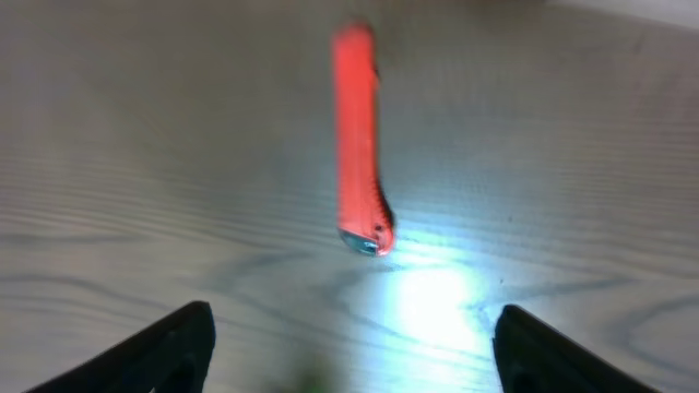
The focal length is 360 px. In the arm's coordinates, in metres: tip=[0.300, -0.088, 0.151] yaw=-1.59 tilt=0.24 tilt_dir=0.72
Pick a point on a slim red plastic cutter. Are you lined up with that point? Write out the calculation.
Slim red plastic cutter: at (365, 218)
Where the gripper would land: (388, 183)
Offset right in the image ≈ -0.014 m
Offset up in the image ≈ -0.021 m
Image right, in the arm's axes = (cos(yaw), sin(yaw)) = (cos(-1.59), sin(-1.59)) = (-0.019, -1.000)
Image up, in the arm's axes = (-sin(yaw), cos(yaw)) = (1.000, -0.019)
Move = offset right · image right + offset up · image up = -0.014 · (-0.019, -1.000) + (-0.021) · (1.000, -0.019) = (-0.021, 0.014) m
Goal = tip + move = (0.300, -0.088) + (-0.021, 0.014) = (0.279, -0.074) m
Length of the move = √((-0.021)² + 0.014²) = 0.025 m
Lined up (within 0.02 m)? 0.025 ≥ 0.02, so no
